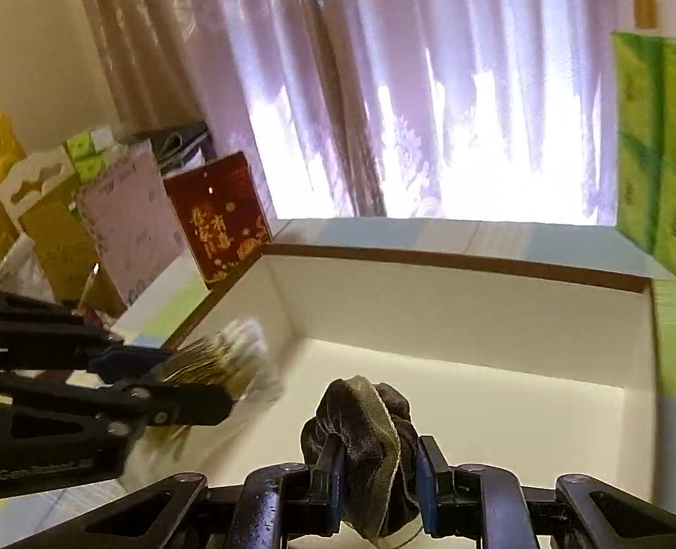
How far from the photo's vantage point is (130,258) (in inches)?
51.17

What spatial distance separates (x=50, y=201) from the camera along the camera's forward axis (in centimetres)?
112.4

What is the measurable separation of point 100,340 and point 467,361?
31.8 cm

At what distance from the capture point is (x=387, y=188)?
158.5cm

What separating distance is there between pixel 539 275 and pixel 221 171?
1.267ft

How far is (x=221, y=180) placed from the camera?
55.8 centimetres

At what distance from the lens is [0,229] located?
4.226 feet

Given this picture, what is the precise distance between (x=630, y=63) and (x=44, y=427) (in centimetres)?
57.7

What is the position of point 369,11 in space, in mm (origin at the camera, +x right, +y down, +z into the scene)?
(76, -804, 1275)

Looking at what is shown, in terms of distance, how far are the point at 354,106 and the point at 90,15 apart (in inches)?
49.05

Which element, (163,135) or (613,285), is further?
(163,135)

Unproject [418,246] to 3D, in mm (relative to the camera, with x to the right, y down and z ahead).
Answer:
(104, -38, 611)

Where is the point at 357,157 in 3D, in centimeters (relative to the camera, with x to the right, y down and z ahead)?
(5.8, -38.9, 153.6)

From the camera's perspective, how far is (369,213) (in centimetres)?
161.1

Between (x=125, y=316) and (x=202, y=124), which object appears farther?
(x=202, y=124)

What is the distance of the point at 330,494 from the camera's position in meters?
0.091

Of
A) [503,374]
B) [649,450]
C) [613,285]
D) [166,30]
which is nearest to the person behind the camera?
[649,450]

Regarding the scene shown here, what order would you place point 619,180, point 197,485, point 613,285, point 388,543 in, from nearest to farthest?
1. point 197,485
2. point 388,543
3. point 613,285
4. point 619,180

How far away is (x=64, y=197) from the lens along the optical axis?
1.114 meters

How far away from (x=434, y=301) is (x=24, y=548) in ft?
1.194

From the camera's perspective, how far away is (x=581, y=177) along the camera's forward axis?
1333 mm

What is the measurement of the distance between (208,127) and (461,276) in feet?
5.046

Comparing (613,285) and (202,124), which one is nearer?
(613,285)
